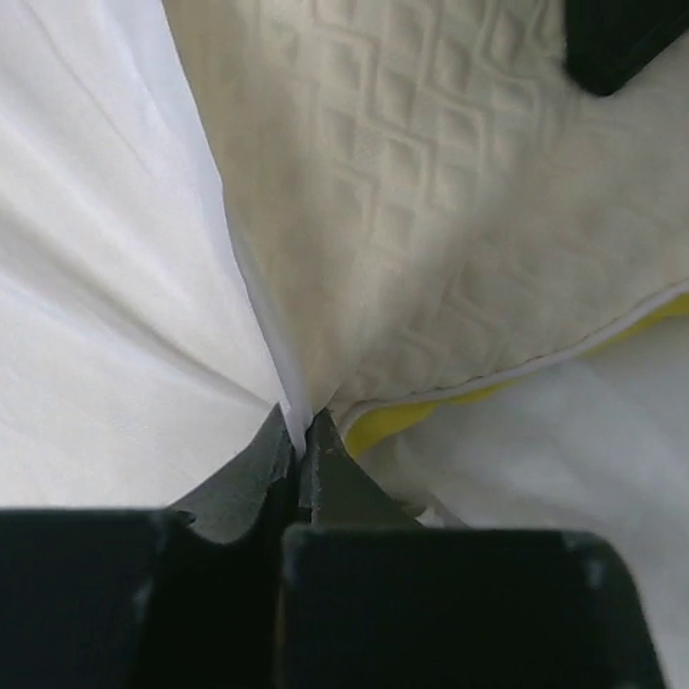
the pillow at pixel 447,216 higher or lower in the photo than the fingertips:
higher
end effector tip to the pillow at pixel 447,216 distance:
6.4 centimetres
